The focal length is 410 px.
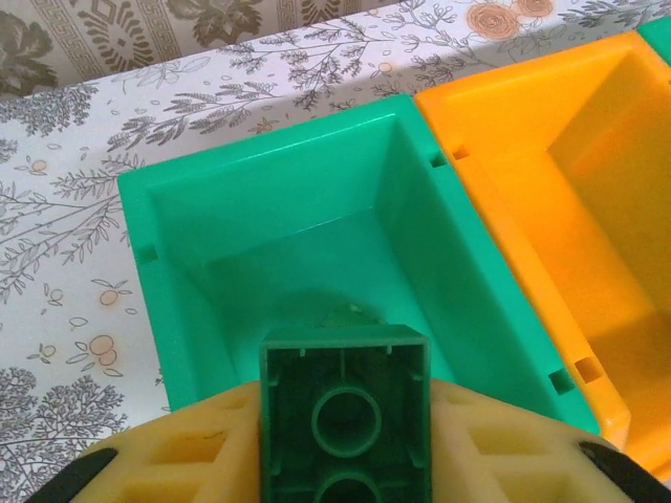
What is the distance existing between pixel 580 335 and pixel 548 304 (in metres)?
0.014

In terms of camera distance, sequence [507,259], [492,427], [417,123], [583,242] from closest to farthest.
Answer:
[492,427], [507,259], [417,123], [583,242]

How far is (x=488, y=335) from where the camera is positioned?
0.499 feet

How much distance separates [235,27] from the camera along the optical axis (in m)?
0.288

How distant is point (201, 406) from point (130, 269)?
0.533 feet

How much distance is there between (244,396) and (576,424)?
4.06 inches

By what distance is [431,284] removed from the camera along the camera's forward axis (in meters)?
0.189

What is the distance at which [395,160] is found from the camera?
0.181 metres

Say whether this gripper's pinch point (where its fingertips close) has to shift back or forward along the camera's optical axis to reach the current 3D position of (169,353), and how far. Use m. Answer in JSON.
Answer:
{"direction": "forward", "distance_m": 0.033}

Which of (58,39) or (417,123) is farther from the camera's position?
(58,39)

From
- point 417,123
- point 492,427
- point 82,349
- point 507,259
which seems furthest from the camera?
point 82,349

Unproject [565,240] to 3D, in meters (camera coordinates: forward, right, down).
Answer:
(0.232, 0.130, -0.007)

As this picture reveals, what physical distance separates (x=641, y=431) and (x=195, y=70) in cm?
30.8

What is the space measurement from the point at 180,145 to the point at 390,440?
224mm

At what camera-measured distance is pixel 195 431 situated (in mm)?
71

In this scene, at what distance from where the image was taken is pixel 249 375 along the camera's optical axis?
0.643ft

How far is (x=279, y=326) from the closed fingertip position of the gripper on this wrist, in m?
0.117

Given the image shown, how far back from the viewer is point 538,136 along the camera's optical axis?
231mm

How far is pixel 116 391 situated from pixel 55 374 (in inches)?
1.24

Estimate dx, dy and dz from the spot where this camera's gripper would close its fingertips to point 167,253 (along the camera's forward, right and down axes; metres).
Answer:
(0.049, -0.062, -0.034)

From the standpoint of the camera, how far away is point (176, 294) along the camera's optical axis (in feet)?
0.443

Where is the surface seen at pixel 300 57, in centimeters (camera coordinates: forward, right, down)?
(28.0, -2.7, -13.4)

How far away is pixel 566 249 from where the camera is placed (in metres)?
0.230

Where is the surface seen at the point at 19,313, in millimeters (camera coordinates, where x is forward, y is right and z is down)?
(205, -162, 31)

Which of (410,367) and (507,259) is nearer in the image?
(410,367)

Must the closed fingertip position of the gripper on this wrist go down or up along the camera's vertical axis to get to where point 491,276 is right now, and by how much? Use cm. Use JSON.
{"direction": "up", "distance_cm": 2.6}

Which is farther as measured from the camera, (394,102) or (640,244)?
(640,244)
